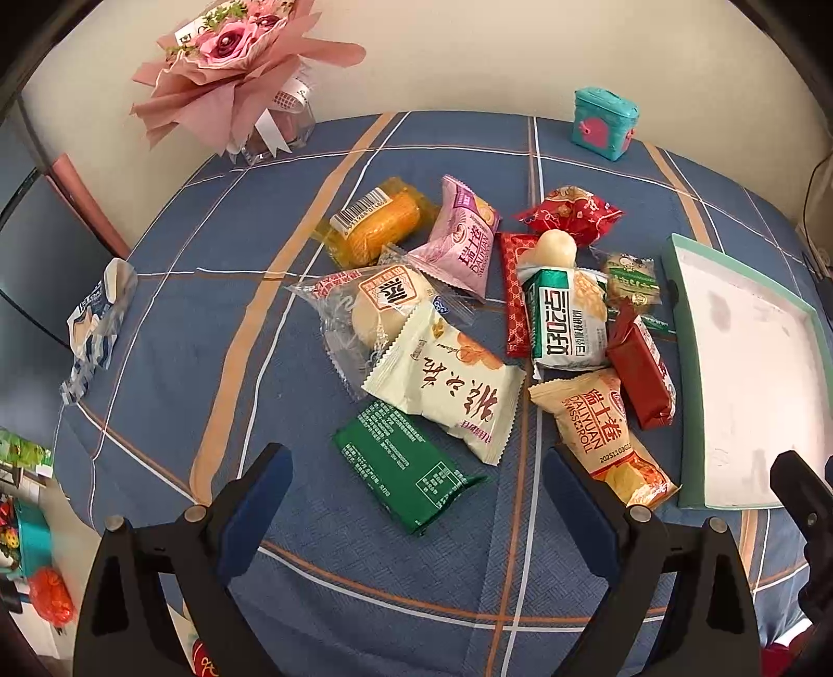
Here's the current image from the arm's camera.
Question: the depth at the blue plaid tablecloth @ column 365, row 547? (Unit: centimeters) Reply in plain English.
Answer: About 16.7 cm from the camera.

Question: I want to know how far the cream packet @ column 448, row 391 is from the camera. (Unit: centimeters) Reply in plain English.
Answer: Its depth is about 18.0 cm.

Question: Determine the length of the green packet @ column 406, row 472. (Unit: centimeters) Reply in plain English.
Answer: Maybe 7.2 cm.

Question: Next, the distance between the blue plaid tablecloth @ column 365, row 547 and the orange Swiss-roll packet @ column 604, row 433. (Unit: centimeters) Reply in plain English.
Answer: The distance is about 15.2 cm.

